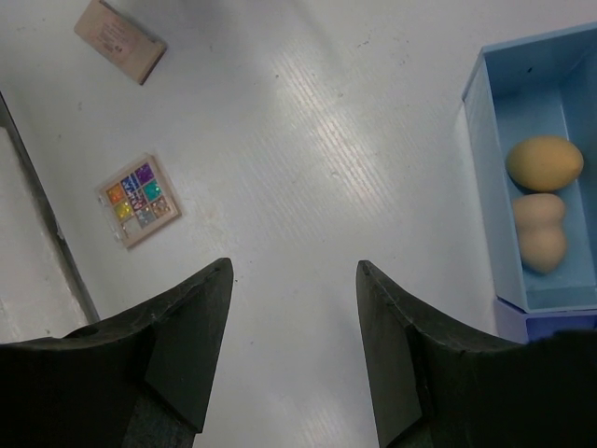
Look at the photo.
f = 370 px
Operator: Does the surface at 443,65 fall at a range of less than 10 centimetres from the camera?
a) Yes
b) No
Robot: b)
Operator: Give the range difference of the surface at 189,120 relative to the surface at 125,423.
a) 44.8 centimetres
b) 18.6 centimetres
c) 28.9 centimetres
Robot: c)
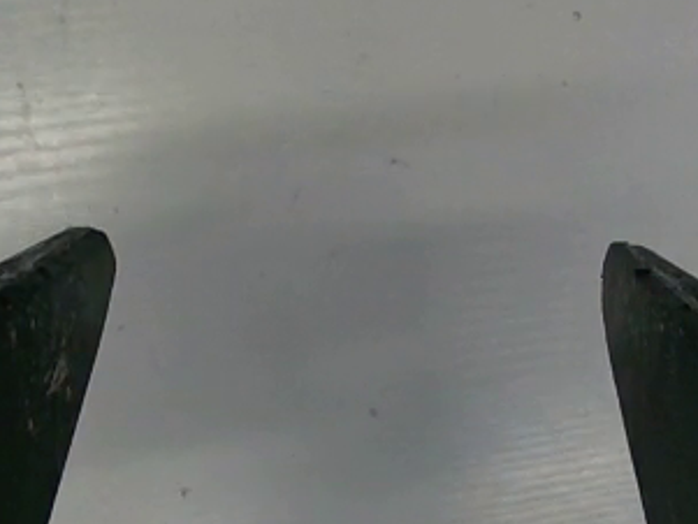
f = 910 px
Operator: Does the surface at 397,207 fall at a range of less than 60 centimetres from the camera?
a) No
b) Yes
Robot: b)
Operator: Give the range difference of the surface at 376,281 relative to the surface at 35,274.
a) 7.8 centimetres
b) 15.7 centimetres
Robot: b)
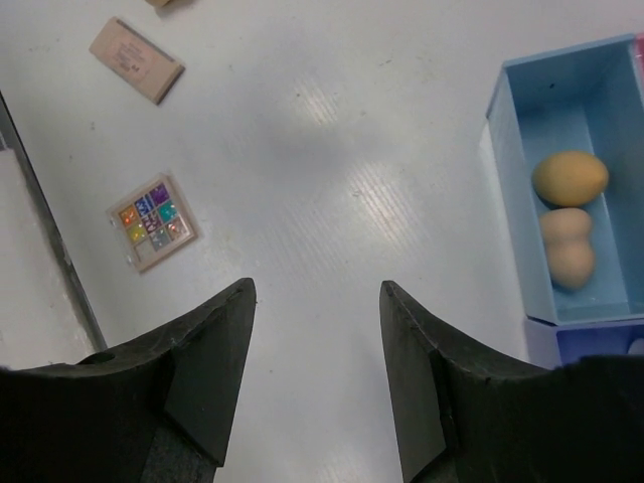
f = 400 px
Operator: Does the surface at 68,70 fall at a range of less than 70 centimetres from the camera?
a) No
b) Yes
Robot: b)
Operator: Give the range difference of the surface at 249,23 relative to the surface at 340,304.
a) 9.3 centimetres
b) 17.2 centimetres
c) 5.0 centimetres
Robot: c)
